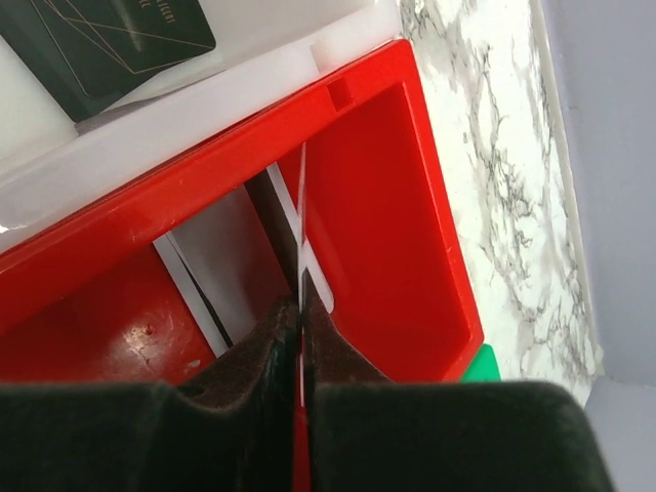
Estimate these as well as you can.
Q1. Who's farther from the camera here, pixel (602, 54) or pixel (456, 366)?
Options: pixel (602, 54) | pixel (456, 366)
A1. pixel (602, 54)

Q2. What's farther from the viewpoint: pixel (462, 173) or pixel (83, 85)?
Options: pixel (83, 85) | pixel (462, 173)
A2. pixel (462, 173)

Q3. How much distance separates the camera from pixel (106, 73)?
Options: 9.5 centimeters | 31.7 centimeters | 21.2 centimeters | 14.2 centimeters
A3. 14.2 centimeters

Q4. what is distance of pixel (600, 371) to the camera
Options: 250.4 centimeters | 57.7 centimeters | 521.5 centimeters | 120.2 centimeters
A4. 57.7 centimeters

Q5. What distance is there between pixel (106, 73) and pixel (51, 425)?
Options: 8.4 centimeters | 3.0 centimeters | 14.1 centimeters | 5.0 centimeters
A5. 14.1 centimeters

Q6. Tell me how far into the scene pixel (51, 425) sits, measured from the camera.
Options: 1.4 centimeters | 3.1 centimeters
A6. 3.1 centimeters

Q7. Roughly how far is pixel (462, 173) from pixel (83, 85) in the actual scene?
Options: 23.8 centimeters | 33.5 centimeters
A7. 23.8 centimeters

